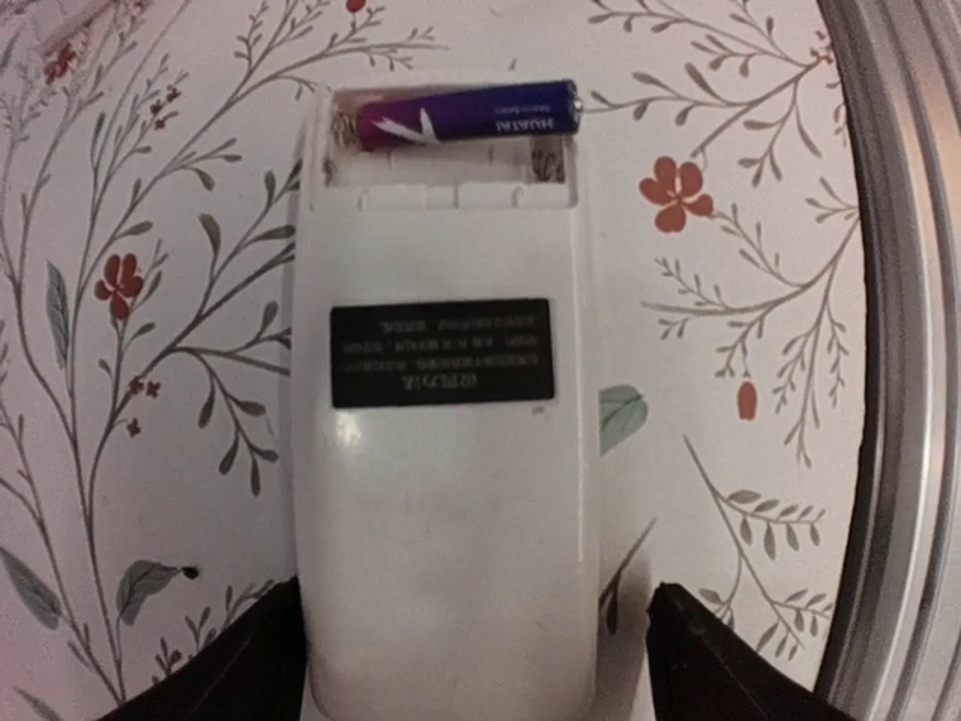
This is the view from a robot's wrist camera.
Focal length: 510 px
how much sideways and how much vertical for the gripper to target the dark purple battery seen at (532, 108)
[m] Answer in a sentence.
Move 0.010 m right and 0.090 m up.

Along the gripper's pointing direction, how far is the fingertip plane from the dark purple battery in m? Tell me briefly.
0.032 m or so.

